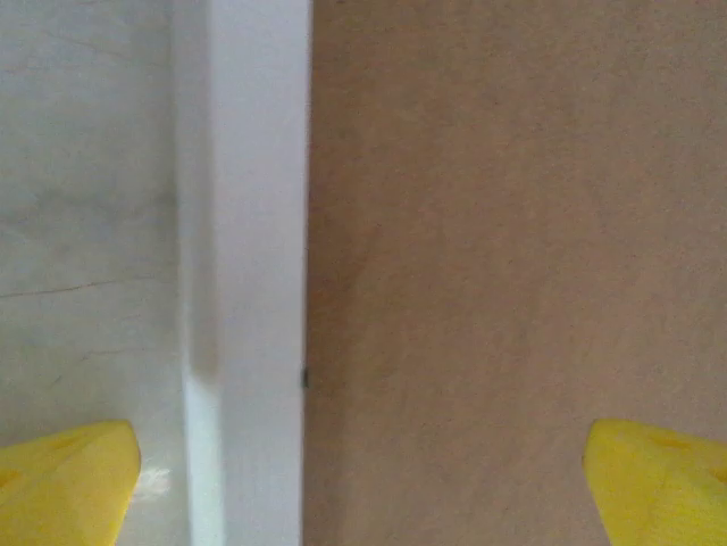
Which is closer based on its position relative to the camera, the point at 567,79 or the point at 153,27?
the point at 153,27

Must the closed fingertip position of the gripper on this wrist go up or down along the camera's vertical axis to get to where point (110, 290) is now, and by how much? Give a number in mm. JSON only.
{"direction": "up", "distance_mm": 32}

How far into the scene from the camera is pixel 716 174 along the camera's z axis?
25.2cm

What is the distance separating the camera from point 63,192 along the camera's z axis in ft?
0.272

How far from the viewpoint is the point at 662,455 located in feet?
0.237

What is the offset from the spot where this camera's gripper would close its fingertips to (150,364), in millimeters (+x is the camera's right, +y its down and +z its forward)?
(-46, -15, 5)

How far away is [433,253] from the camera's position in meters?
0.161

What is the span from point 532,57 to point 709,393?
29.6 centimetres

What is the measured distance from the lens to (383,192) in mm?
143

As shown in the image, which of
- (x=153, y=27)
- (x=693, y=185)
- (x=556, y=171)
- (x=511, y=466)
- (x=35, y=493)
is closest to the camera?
(x=35, y=493)

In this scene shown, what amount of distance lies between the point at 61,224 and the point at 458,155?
0.385ft

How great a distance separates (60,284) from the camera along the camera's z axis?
85 mm

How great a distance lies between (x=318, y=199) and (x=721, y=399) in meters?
0.363

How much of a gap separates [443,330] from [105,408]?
0.384 ft

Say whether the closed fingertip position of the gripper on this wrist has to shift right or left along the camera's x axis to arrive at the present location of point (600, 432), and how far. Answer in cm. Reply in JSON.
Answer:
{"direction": "right", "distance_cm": 4.8}

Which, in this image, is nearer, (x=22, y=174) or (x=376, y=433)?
(x=22, y=174)

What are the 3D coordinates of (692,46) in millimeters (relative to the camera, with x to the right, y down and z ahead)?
(157, -107, 207)

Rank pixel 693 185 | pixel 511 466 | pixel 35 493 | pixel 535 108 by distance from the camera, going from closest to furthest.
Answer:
pixel 35 493 < pixel 535 108 < pixel 511 466 < pixel 693 185

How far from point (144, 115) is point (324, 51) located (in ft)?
0.161

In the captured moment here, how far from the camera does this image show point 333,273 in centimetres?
14.0

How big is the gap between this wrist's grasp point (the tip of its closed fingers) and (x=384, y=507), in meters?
0.101

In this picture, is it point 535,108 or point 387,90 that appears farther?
point 535,108

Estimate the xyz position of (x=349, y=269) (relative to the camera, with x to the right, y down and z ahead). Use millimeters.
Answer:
(-3, -2, 143)

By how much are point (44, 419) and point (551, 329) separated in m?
0.193

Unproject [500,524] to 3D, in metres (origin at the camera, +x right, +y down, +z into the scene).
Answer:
(0.069, 0.121, 0.214)

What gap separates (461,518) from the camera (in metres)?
0.201

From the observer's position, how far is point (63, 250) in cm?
8.5
